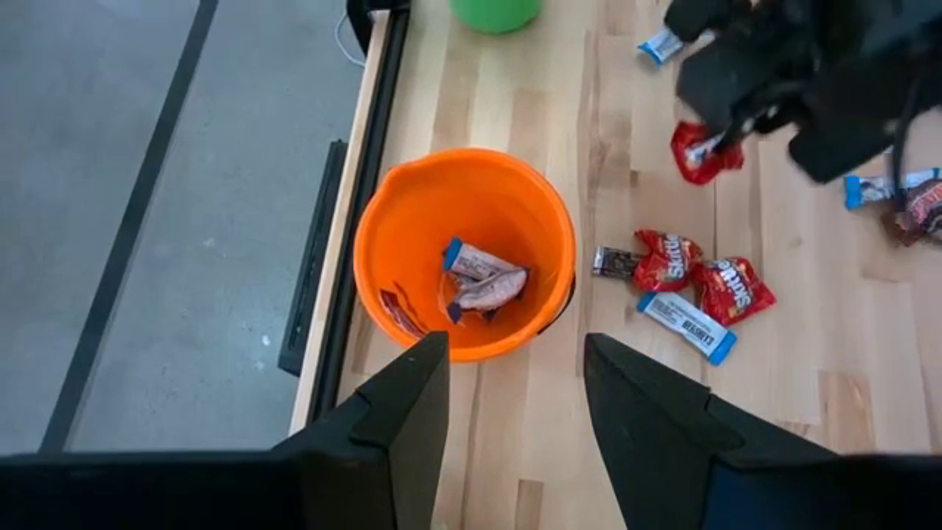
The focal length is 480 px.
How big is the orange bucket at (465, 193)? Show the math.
Actual span ≈ 16.6 cm
Edges: (353, 255), (574, 255)
Span in the image = 574 - 353 = 221 px
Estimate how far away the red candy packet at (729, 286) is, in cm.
45.0
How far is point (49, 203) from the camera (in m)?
1.56
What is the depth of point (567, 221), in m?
0.35
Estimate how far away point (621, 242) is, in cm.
48.5
